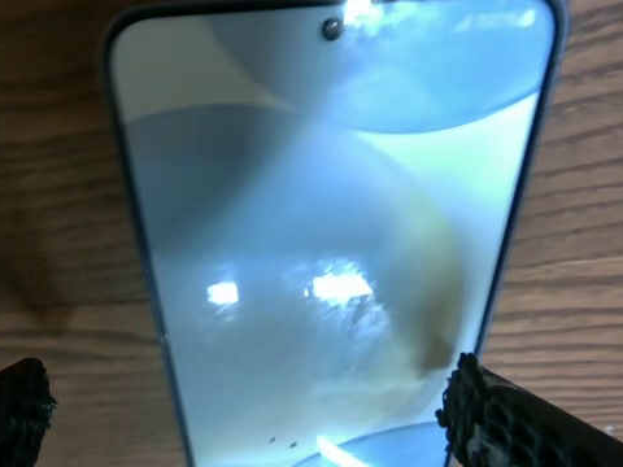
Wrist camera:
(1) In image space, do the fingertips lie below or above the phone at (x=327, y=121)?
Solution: below
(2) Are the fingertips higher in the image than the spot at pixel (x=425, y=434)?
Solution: yes
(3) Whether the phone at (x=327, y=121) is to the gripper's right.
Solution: yes
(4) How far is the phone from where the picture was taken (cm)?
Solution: 7.4 cm
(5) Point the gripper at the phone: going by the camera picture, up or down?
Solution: up
